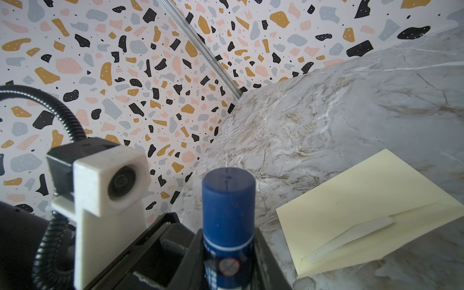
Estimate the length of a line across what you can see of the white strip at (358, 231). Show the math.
Real span: about 12.9 cm
Edge pixels: (307, 257), (389, 216)
Span in the image = sqrt((389 - 307)^2 + (257 - 216)^2) = 92 px
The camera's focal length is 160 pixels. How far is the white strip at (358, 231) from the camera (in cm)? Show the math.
Distance = focal length * real span / span in the image = 160 * 12.9 / 92 = 22.4 cm
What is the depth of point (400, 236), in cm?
20.9
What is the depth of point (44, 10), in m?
0.501
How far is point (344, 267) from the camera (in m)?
0.227
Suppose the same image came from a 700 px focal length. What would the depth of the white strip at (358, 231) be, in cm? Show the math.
Distance = focal length * real span / span in the image = 700 * 12.9 / 92 = 98.2 cm
